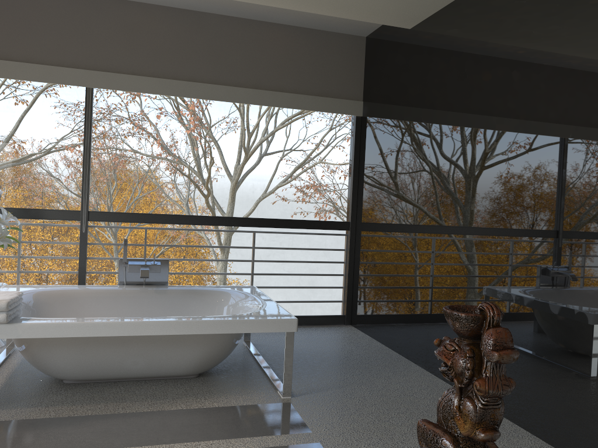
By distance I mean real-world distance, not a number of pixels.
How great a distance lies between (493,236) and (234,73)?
2.92m

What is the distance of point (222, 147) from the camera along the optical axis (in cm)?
684

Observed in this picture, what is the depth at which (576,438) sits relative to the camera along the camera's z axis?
260 cm

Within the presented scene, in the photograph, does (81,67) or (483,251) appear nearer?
(483,251)

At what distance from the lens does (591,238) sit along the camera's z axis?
8.42 ft

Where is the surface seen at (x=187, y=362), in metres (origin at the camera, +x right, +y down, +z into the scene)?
(-0.73, 0.94, 3.38)

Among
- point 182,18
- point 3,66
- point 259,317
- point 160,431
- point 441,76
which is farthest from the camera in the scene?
point 182,18

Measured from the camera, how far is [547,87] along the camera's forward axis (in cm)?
289

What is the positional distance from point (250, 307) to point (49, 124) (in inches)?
163

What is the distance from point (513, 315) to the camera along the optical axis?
3.08 meters

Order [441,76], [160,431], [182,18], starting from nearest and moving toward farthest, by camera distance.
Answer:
[160,431]
[441,76]
[182,18]

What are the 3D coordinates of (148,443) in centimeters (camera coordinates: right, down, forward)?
(-75, 111, 256)

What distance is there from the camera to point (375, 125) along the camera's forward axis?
5032mm

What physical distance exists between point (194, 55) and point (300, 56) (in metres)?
1.04

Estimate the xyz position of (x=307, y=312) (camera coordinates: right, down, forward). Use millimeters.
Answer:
(116, 1293, 7105)

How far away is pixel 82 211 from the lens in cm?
463

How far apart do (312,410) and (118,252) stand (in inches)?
1308

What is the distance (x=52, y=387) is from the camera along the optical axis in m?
3.25

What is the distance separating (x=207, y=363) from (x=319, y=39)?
3.37 meters

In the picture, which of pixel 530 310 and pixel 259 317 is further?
pixel 259 317

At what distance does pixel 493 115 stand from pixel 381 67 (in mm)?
1864

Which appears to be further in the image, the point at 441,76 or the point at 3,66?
the point at 3,66

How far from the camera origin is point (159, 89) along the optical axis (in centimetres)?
476
